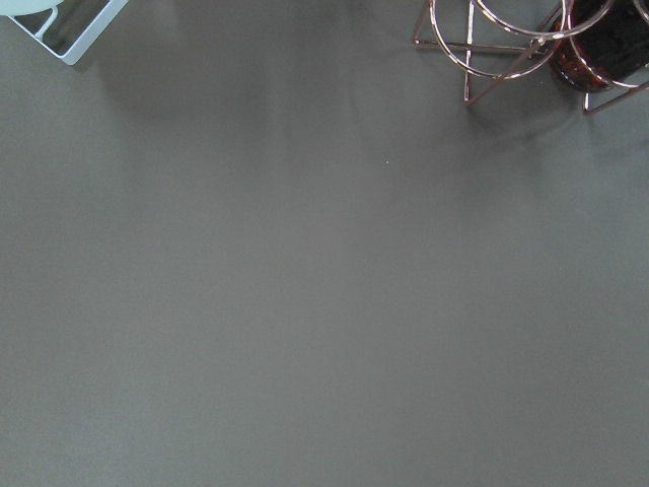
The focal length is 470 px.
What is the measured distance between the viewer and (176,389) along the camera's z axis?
34.3 cm

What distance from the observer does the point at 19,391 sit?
339 millimetres

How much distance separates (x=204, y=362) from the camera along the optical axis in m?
0.343

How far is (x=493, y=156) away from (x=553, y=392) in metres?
0.181

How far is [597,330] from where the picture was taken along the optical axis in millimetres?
351

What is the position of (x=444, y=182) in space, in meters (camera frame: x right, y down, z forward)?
(0.088, -0.047, 0.348)

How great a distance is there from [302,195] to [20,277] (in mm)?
212

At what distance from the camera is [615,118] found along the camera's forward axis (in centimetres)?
35.3

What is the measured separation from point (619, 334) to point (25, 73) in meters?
0.476

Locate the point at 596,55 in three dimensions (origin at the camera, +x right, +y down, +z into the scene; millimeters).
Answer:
(170, -119, 294)

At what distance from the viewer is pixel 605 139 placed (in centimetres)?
35.2

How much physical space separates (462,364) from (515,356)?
0.131ft

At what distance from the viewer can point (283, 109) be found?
344 mm

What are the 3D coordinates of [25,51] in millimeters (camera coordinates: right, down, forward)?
(-216, -141, 338)

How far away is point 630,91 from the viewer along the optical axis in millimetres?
336

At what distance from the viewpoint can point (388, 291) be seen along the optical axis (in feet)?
1.137

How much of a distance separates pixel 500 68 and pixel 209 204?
237 millimetres

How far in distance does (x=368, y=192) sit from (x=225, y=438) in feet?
0.683
